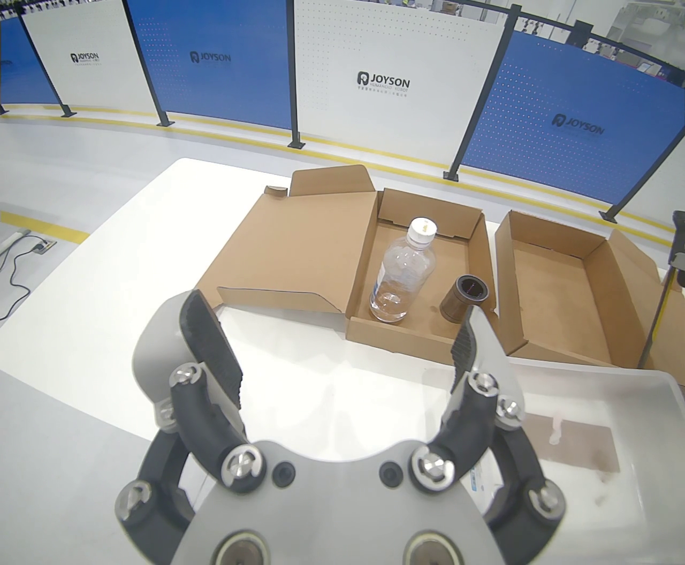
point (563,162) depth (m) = 1.911
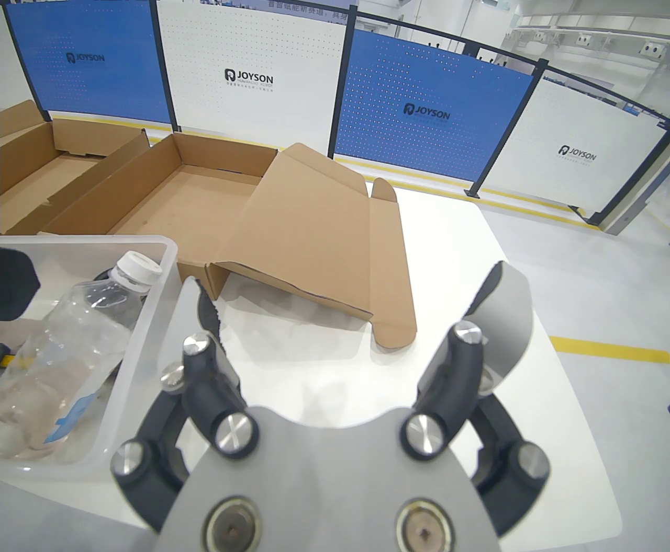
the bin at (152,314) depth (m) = 0.205
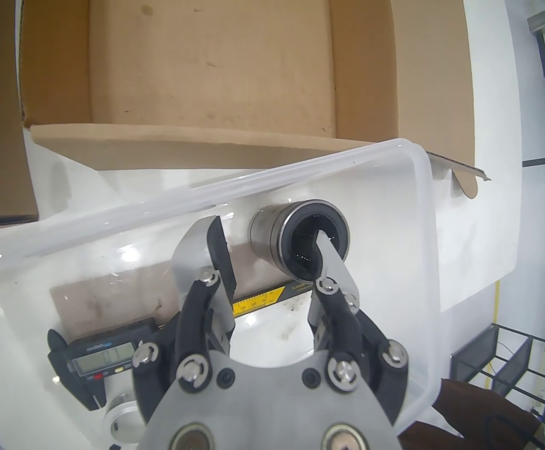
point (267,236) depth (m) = 0.133
